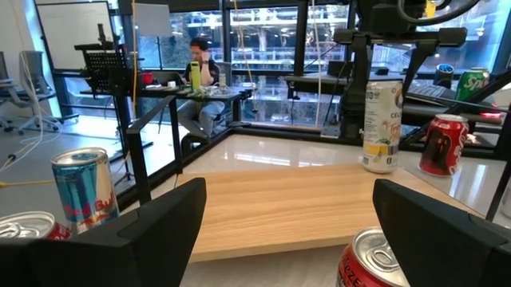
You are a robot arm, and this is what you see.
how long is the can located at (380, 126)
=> 151 millimetres
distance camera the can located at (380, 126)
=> 409 millimetres
